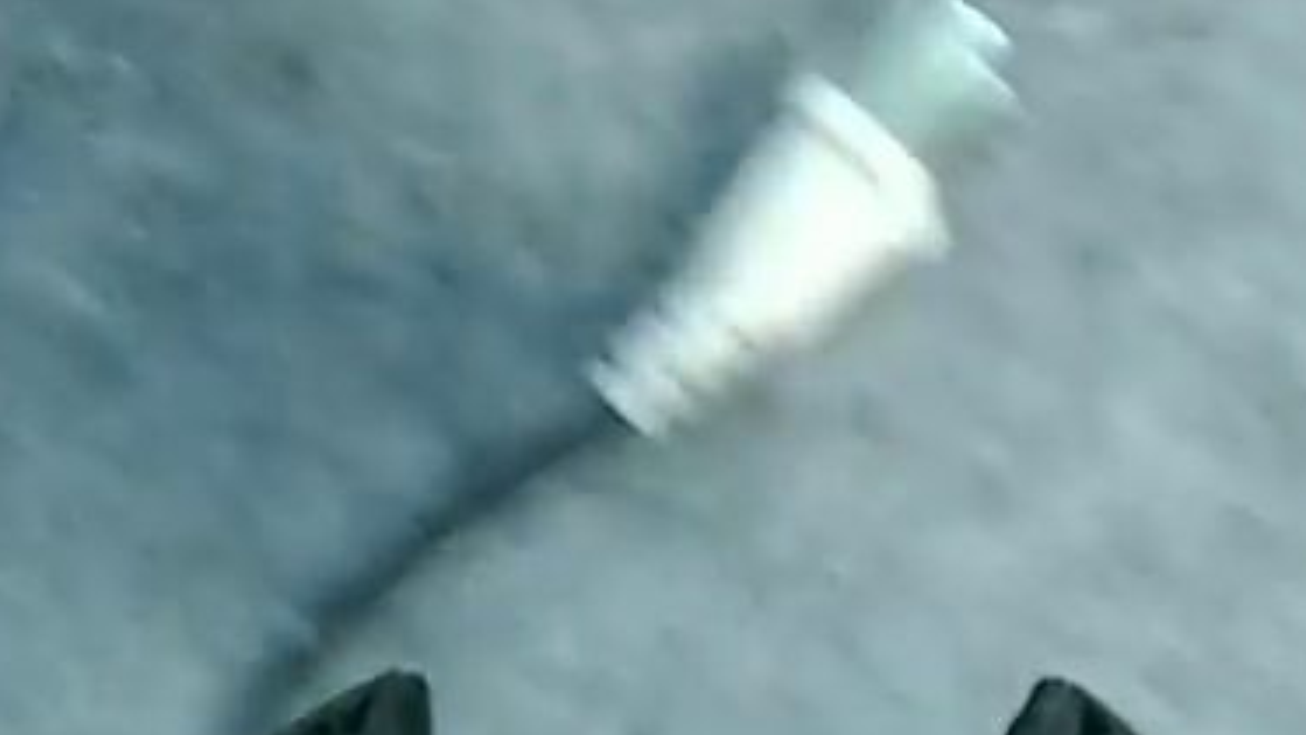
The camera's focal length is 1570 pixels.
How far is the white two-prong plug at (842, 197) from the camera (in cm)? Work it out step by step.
Physical size ≈ 5.6 cm
Endpoints: (688, 421), (973, 9)
Size in the image = √((973 - 688)² + (421 - 9)²) = 501 px
Depth = focal length · physical size / size in the image = 1570 · 5.6 / 501 = 17.5 cm
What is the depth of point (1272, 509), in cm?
17.3
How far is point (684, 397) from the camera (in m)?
0.176
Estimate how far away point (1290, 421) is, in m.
0.174
